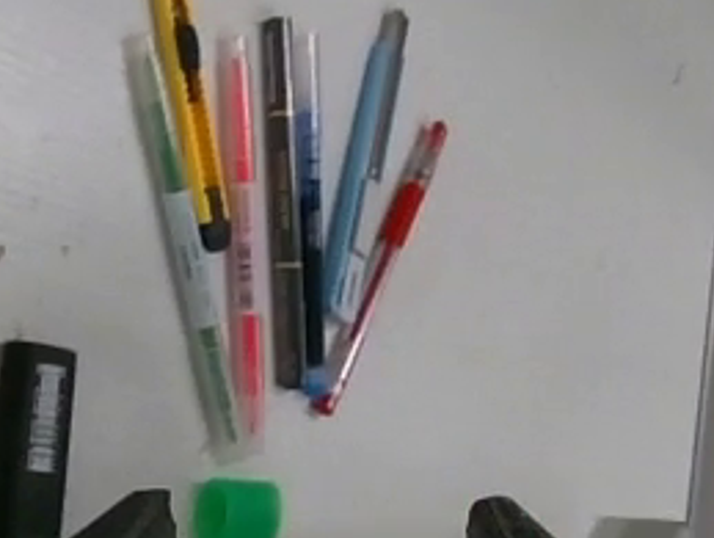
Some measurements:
| viewer distance to the point at x=682, y=393 | 0.739 metres |
| point-to-point distance the point at x=558, y=321–the point at x=213, y=509 | 0.277 metres |
| viewer distance to the point at x=213, y=509 | 0.380 metres |
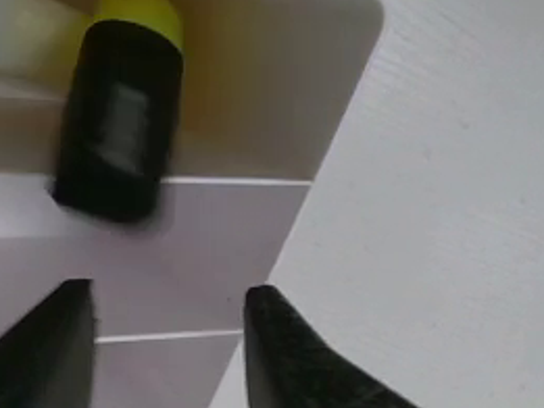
| viewer distance to the point at x=103, y=329 | 0.222 metres |
| point-to-point distance the point at x=103, y=329–the point at x=495, y=51 | 0.235 metres |
| viewer distance to the point at x=224, y=232 | 0.217 metres |
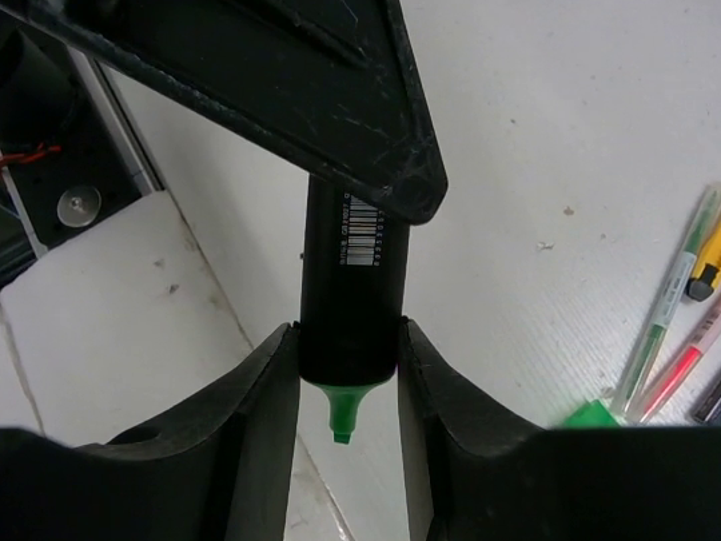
| viewer distance to the point at x=349, y=16 | 0.103 metres |
| point-to-point distance the point at x=513, y=277–the point at x=482, y=221 | 0.039 metres |
| viewer distance to the point at x=329, y=30 | 0.102 metres |
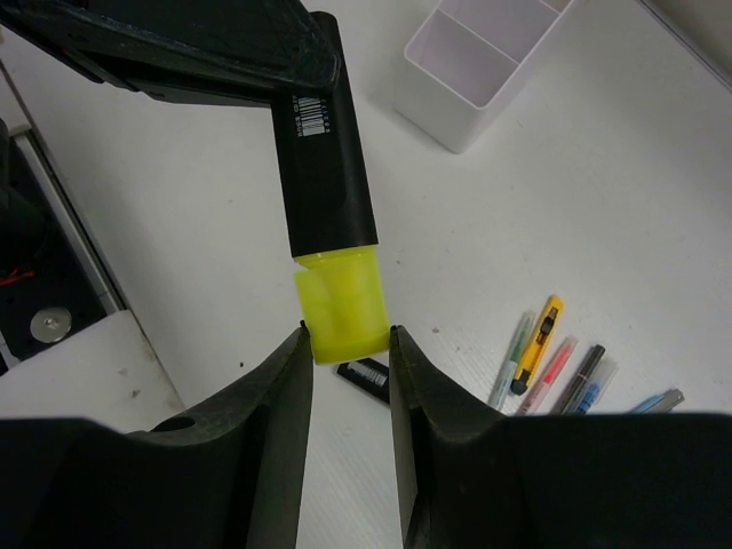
| viewer distance to the point at x=596, y=410 | 0.388 metres |
| point-to-point distance the point at x=627, y=364–the point at x=596, y=410 | 0.055 metres |
| viewer distance to the point at x=368, y=52 | 0.496 metres |
